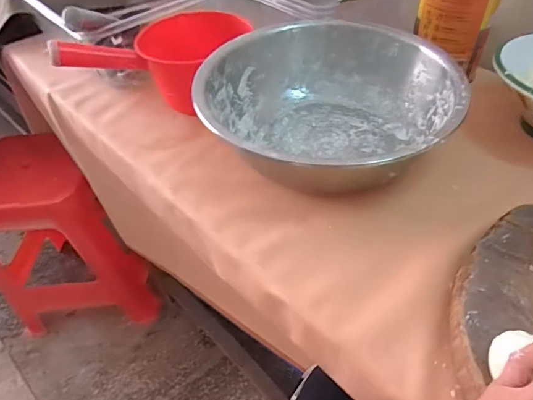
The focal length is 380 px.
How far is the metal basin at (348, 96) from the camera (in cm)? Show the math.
Opposite edges: (192, 99), (471, 99)
Actual size: about 39.0 cm
Size in pixels = 471 - 192 = 279 px
Distance from the camera = focal length * actual size / size in pixels = 380 * 39.0 / 279 = 53.1 cm
